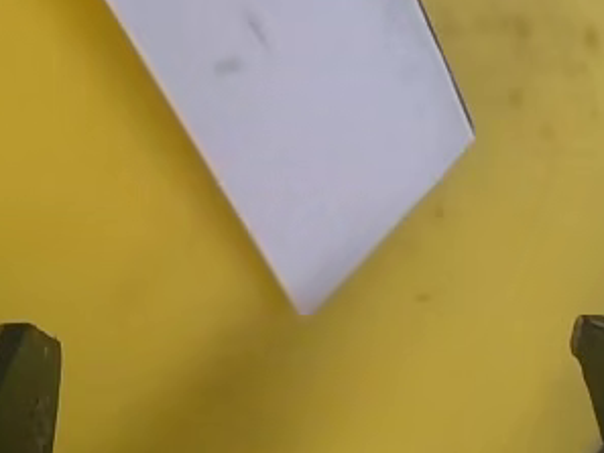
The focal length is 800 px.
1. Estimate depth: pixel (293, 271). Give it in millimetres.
Approx. 150 mm.
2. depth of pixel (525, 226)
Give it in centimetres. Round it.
Approx. 20 cm.
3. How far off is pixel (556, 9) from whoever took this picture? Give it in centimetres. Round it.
Approx. 24 cm.
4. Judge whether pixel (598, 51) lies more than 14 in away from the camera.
Nope.
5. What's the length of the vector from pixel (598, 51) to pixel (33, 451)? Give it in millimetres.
Approx. 214 mm.
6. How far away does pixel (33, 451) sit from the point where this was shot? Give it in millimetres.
Approx. 87 mm.
